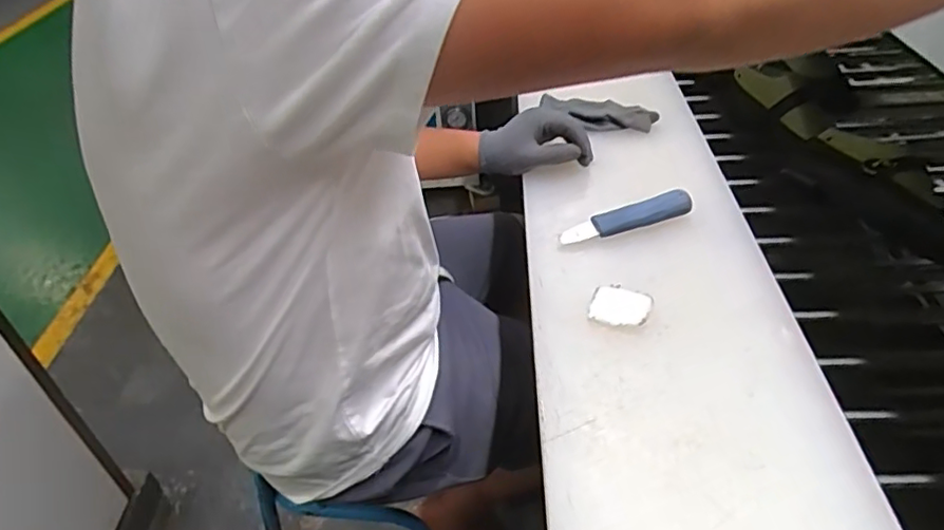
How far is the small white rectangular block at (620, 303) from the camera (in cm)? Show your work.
Edge pixels: (591, 298), (648, 315)
Real span across the view ~ 5.8 cm
Apparent span = sqrt((648 - 591)**2 + (315 - 298)**2) = 59 px
Focal length ~ 630 px
Distance from the camera = focal length * real span / apparent span = 630 * 5.8 / 59 = 61.9 cm
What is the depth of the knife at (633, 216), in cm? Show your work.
Edge pixels: (558, 241), (691, 197)
Real span across the view ~ 15.5 cm
Apparent span = sqrt((691 - 558)**2 + (241 - 197)**2) = 140 px
Distance from the camera = focal length * real span / apparent span = 630 * 15.5 / 140 = 69.8 cm
